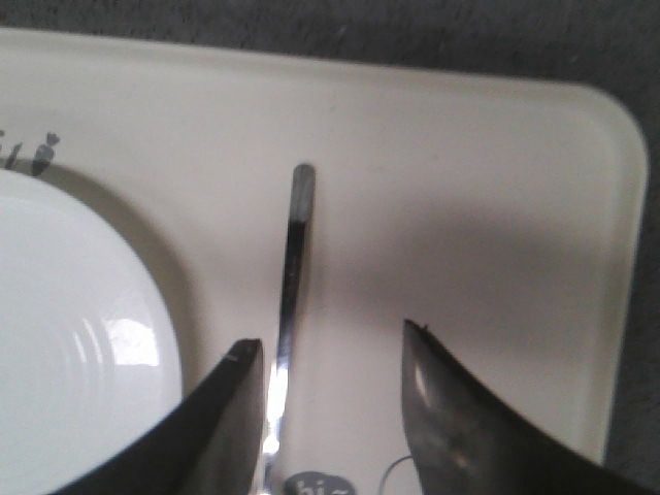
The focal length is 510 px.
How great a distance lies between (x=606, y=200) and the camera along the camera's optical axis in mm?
215

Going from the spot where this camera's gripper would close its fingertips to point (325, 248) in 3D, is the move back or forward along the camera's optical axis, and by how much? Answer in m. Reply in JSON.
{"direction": "forward", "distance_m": 0.103}

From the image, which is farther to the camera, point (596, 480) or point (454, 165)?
point (454, 165)

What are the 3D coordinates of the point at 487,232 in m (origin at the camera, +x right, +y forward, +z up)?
(0.069, 0.219, 0.001)

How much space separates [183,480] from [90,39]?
199 millimetres

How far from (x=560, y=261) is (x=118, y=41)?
0.206 m

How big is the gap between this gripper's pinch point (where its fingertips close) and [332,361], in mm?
106

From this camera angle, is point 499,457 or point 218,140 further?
point 218,140

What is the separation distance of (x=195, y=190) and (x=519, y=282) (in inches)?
5.68

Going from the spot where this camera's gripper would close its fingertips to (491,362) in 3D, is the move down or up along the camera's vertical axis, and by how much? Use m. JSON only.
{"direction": "down", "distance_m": 0.023}

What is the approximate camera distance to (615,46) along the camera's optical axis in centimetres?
21.9

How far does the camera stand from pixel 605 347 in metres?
0.218

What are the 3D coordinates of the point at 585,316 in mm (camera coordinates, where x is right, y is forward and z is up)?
(110, 218, -34)

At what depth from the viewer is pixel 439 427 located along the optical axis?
0.288 feet

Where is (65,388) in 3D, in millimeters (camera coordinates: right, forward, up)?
(-112, 219, -65)

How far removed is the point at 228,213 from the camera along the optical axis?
0.219 metres

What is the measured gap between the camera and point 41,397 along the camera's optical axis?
0.220m

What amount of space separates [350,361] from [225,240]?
7.5 cm

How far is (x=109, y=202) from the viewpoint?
218 mm

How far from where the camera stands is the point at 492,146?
21.7cm

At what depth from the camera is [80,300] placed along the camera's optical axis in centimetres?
21.7

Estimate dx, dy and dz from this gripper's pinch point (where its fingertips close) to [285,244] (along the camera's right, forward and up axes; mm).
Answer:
(-21, 103, 28)

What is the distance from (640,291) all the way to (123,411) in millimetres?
226

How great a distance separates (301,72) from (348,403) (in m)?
0.143
